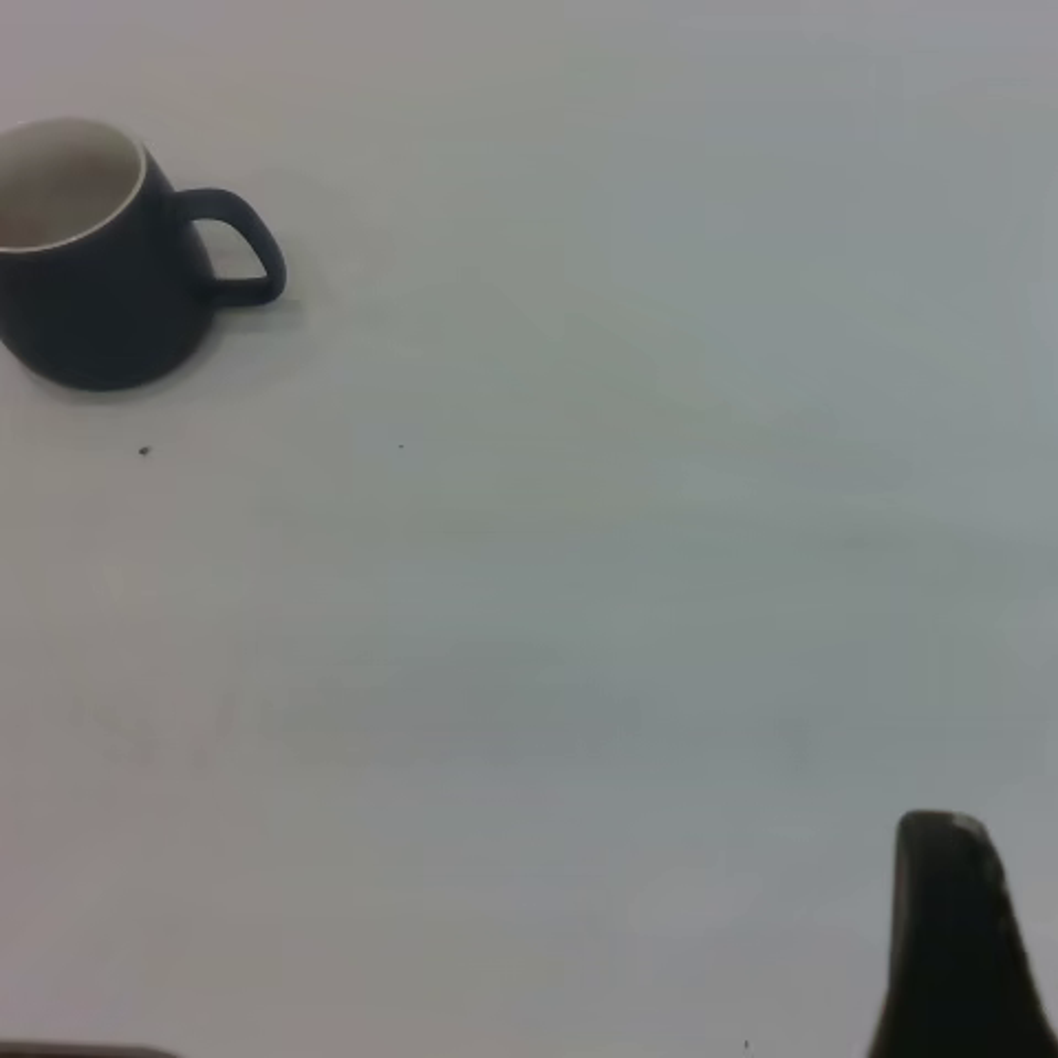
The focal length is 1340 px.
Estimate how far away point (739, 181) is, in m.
0.66
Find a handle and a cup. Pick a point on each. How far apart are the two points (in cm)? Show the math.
Handle: pixel (208, 203), depth ~ 56.5 cm
Cup: pixel (111, 287), depth ~ 54.1 cm
Difference in the image plane ~ 5.0 cm
Depth difference = 56.5 - 54.1 = 2.4 cm
Straight-line distance = sqrt(difference in the image plane**2 + depth difference**2) = sqrt(5.0**2 + 2.4**2) = 5.5 cm
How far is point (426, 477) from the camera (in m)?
0.57
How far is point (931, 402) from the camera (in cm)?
59.0
